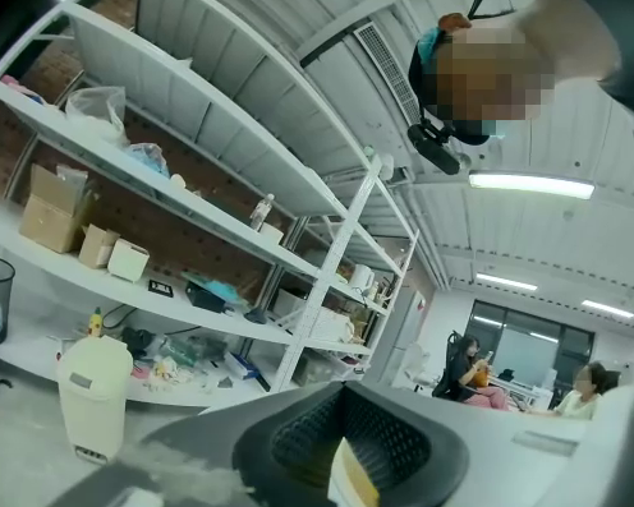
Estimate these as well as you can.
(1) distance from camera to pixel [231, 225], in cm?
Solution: 77.2 centimetres
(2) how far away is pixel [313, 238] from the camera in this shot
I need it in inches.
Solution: 71.1 inches
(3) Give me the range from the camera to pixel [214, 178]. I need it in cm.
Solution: 125.9 centimetres
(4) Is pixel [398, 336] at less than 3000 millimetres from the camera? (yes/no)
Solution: yes
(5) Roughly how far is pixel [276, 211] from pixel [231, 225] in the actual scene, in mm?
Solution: 838 millimetres
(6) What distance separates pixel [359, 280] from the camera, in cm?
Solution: 154.8 centimetres
